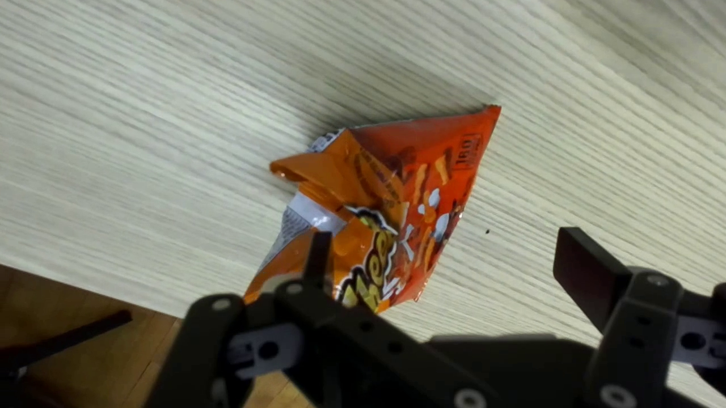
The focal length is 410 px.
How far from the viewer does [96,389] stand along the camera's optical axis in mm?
1294

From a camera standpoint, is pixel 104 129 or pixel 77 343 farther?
pixel 77 343

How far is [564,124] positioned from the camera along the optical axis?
0.684ft

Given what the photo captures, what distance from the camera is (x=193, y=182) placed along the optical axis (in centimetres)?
20.6

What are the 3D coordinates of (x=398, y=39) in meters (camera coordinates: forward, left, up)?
(0.182, -0.014, 0.070)

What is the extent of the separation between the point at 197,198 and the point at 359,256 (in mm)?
96

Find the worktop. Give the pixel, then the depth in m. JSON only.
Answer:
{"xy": [169, 141], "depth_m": 0.195}

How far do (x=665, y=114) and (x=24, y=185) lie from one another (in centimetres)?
31.9

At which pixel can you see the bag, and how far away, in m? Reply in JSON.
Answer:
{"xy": [392, 186], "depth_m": 0.156}

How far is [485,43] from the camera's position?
0.611ft

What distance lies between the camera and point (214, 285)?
0.237 m

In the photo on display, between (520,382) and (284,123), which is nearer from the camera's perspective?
(520,382)

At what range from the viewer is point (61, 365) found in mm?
1231

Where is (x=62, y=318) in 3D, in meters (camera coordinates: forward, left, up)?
(1.145, 0.843, -0.329)

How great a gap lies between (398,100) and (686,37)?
13.7cm

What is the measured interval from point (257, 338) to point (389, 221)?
75mm

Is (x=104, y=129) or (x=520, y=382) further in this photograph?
(x=104, y=129)

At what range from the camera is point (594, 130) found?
0.212 metres

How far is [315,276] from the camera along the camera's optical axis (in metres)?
0.120
